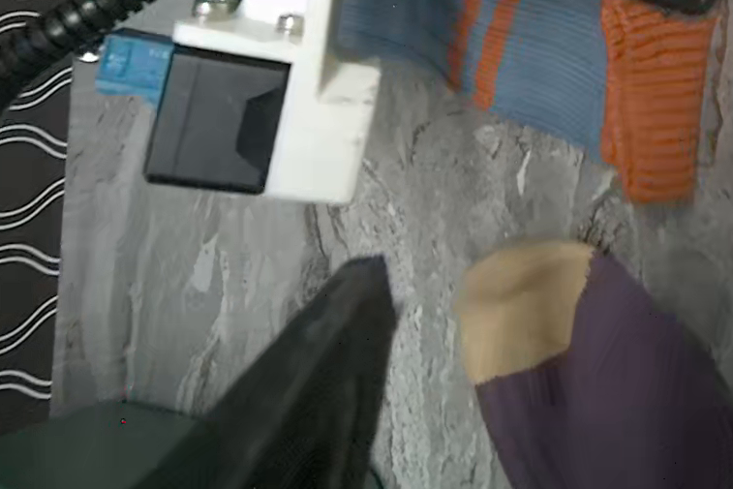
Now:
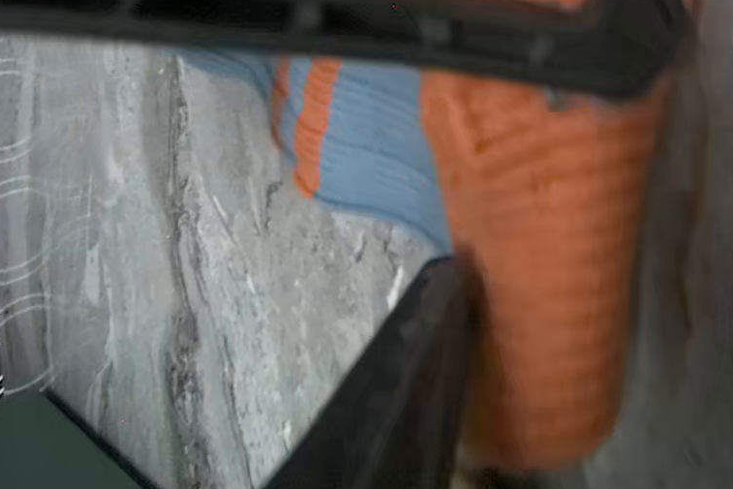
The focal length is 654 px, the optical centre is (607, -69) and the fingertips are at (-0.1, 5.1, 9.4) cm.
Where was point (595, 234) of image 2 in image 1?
[683, 82]
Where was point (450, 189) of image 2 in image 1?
[615, 56]
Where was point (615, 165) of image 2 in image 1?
[692, 49]
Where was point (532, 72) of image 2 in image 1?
out of view
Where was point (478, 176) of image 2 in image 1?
[630, 48]
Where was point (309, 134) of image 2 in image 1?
[486, 71]
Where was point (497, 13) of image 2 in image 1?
out of view
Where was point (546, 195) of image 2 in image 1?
[660, 60]
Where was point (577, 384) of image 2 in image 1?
[675, 160]
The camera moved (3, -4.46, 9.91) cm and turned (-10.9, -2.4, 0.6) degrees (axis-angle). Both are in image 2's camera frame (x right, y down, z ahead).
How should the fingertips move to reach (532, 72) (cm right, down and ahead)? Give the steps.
In image 1: out of view, so can't triangulate
Estimated depth ≈ 8.6 cm
Right of the camera = (x − centre x) × depth ÷ focal length = (532 − 607) × 8.6 ÷ 654 = -1.0 cm
Down from the camera = (y − centre y) × depth ÷ focal length = (72 − (-69)) × 8.6 ÷ 654 = 1.9 cm
Offset = (right, down, depth) − fingertips = (-1.0, 1.9, 8.6) − (-0.1, 5.1, 9.4) = (-0.9, -3.2, -0.8) cm
Between the fingers? no
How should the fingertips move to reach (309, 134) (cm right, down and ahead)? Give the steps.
In image 1: (486, 71)
Lens distortion: small
Corrected for the turn = (486, 71) rotated by (10.9, 2.4, -0.6) degrees = (517, -55)
Shift in x = 517 − 309 = 208 px
Pixels from centre = 517 − 607 = -90 px
Depth = (focal length × move right − pixels from centre × move ahead) ÷ shift = (654 × 3 − (-90) × 9.91) ÷ 208 = (1962 − (-891.9)) ÷ 208 = 2853.9 ÷ 208 = 13.7 cm
Right of the camera ≈ -6.2 cm
Down from the camera ≈ 4.0 cm
Offset = (right, down, depth) − fingertips = (-6.2, 4.0, 13.7) − (-0.1, 5.1, 9.4) = (-6.1, -1.1, 4.3) cm
Between the fingers? no
